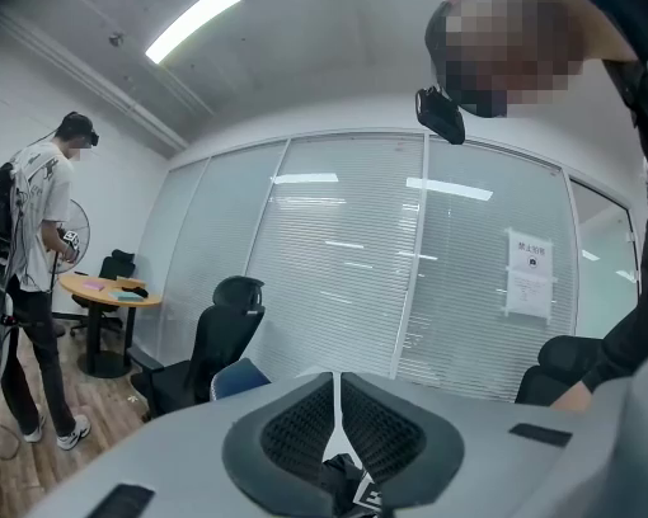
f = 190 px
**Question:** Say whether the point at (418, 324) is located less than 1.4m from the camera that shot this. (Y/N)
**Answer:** Y

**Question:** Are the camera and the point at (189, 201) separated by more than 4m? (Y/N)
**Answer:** N

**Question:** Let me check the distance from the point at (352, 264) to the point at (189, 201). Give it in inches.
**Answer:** 68.0

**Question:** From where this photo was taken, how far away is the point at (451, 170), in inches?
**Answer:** 36.5

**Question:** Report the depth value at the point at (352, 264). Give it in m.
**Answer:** 0.997

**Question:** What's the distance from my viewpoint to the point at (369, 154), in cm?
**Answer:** 113.1

